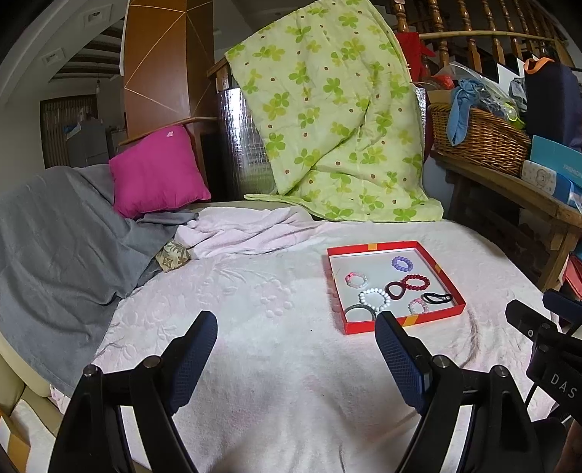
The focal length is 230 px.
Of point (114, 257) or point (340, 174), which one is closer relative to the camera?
point (114, 257)

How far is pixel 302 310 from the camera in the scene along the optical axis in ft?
1.51

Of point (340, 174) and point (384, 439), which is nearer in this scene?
point (384, 439)

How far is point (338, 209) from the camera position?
0.90 metres

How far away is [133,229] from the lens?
0.65 meters

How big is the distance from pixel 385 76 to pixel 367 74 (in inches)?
3.28

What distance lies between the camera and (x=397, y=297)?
44.0cm

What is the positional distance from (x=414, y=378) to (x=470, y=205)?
4.548 ft

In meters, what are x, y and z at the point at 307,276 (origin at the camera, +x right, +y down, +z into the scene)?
(0.041, 0.095, 0.553)

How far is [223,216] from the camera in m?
0.79

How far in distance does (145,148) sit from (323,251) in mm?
803

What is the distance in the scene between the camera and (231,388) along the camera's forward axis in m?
0.30

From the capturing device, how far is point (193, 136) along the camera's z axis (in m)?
0.88

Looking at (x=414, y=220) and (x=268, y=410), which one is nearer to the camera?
(x=268, y=410)

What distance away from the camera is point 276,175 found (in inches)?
40.51

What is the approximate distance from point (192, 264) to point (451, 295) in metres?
0.69

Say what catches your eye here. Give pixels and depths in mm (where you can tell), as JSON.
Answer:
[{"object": "magenta pillow", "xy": [157, 172], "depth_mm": 755}, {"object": "tray", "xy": [405, 322]}]

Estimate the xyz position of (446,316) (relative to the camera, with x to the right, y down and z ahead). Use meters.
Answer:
(0.313, 0.154, 0.372)
